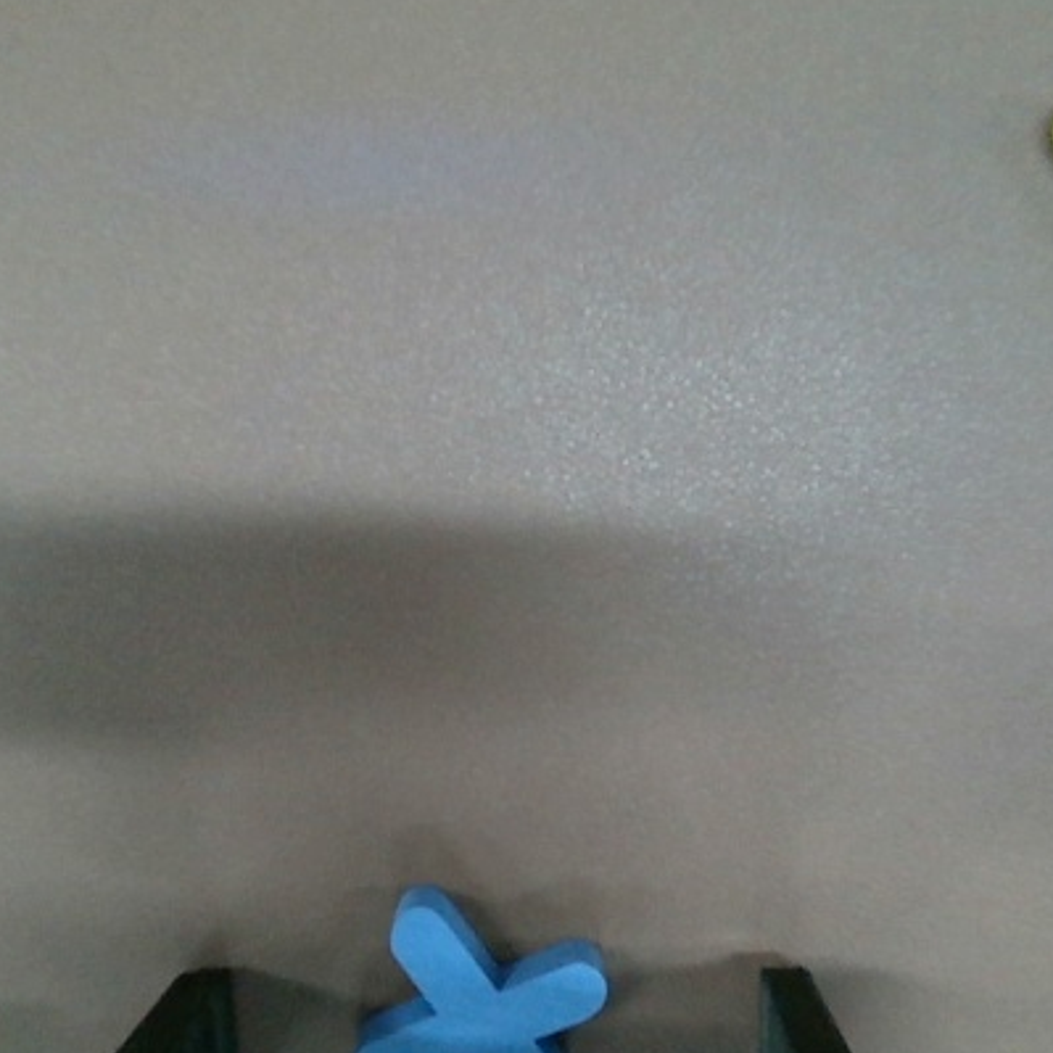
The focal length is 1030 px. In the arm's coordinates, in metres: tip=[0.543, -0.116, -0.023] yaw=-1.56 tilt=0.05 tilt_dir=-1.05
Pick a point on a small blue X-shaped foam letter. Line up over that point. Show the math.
Small blue X-shaped foam letter: pixel (492, 1017)
Going straight down, the gripper lands at: (497, 998)
Offset right in the image: about 0.000 m
Offset up in the image: about 0.009 m
Image right, in the arm's axes = (cos(yaw), sin(yaw)) = (cos(-1.56), sin(-1.56)) = (0.011, -1.000)
Image up, in the arm's axes = (-sin(yaw), cos(yaw)) = (1.000, 0.011)
Move = offset right * image right + offset up * image up = 0.000 * (0.011, -1.000) + 0.009 * (1.000, 0.011) = (0.009, 0.000) m
New position = tip + move = (0.543, -0.116) + (0.009, 0.000) = (0.552, -0.116) m
Distance to move = sqrt(0.009^2 + 0.000^2) = 0.009 m
Lined up before moving (within 0.02 m)? 0.009 < 0.02, so yes
